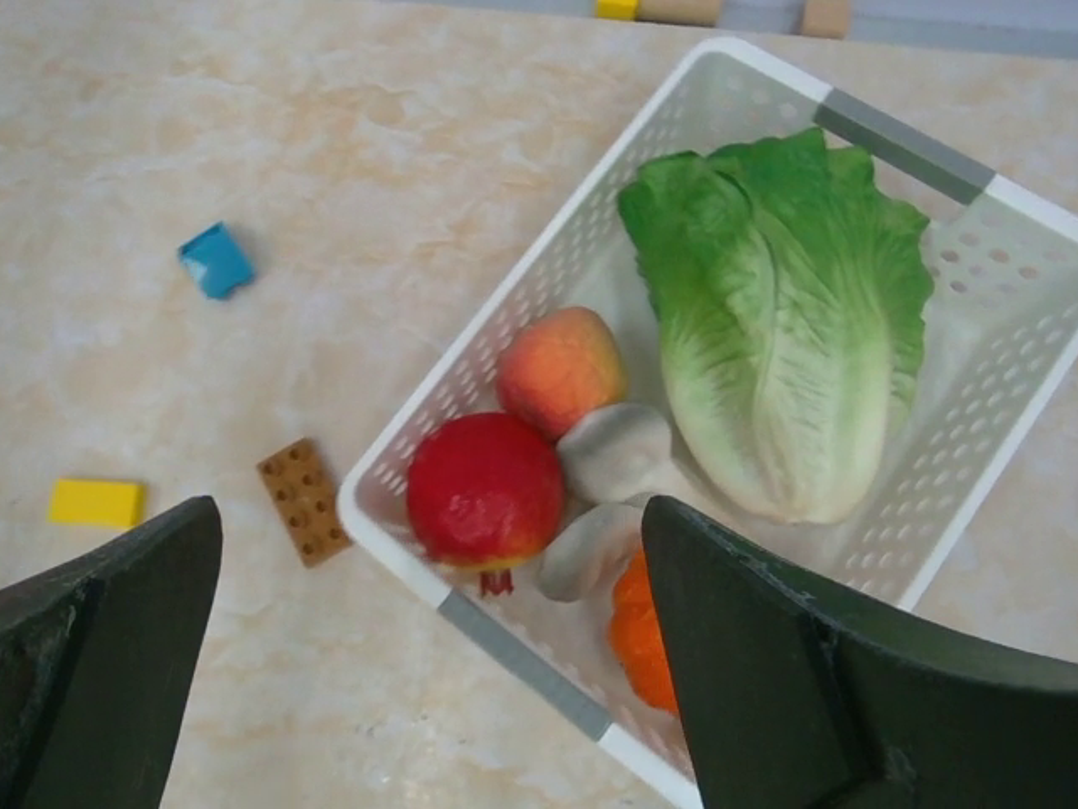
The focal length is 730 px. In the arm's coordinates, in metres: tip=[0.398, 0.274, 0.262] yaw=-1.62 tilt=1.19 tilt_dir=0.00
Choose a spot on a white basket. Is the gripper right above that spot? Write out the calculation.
White basket: at (1028, 265)
Spot straight below the gripper: (490, 590)
Offset right in the image ≈ 0.246 m
Offset up in the image ≈ 0.136 m
Image right, in the arm's axes = (cos(yaw), sin(yaw)) = (cos(-1.62), sin(-1.62)) = (-0.049, -0.999)
Image up, in the arm's axes = (-sin(yaw), cos(yaw)) = (0.999, -0.049)
Move = offset right · image right + offset up · image up = 0.246 · (-0.049, -0.999) + 0.136 · (0.999, -0.049) = (0.124, -0.252) m
Goal = tip + move = (0.398, 0.274) + (0.124, -0.252) = (0.522, 0.022) m
Length of the move = √(0.124² + (-0.252)²) = 0.281 m
Lined up (within 0.02 m)? 0.281 ≥ 0.02, so no
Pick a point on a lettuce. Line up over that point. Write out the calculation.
Lettuce: at (784, 273)
Spot straight below the gripper: (490, 590)
Offset right in the image ≈ 0.128 m
Offset up in the image ≈ 0.120 m
Image right, in the arm's axes = (cos(yaw), sin(yaw)) = (cos(-1.62), sin(-1.62)) = (-0.049, -0.999)
Image up, in the arm's axes = (-sin(yaw), cos(yaw)) = (0.999, -0.049)
Move = offset right · image right + offset up · image up = 0.128 · (-0.049, -0.999) + 0.120 · (0.999, -0.049) = (0.114, -0.134) m
Goal = tip + move = (0.398, 0.274) + (0.114, -0.134) = (0.512, 0.140) m
Length of the move = √(0.114² + (-0.134)²) = 0.176 m
Lined up before the move (within 0.02 m)? 0.176 ≥ 0.02, so no
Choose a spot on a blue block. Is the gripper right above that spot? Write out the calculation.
Blue block: at (214, 260)
Spot straight below the gripper: (490, 590)
Offset right in the image ≈ -0.154 m
Offset up in the image ≈ 0.182 m
Image right, in the arm's axes = (cos(yaw), sin(yaw)) = (cos(-1.62), sin(-1.62)) = (-0.049, -0.999)
Image up, in the arm's axes = (-sin(yaw), cos(yaw)) = (0.999, -0.049)
Move = offset right · image right + offset up · image up = -0.154 · (-0.049, -0.999) + 0.182 · (0.999, -0.049) = (0.189, 0.145) m
Goal = tip + move = (0.398, 0.274) + (0.189, 0.145) = (0.587, 0.419) m
Length of the move = √(0.189² + 0.145²) = 0.238 m
Lined up (within 0.02 m)? 0.238 ≥ 0.02, so no
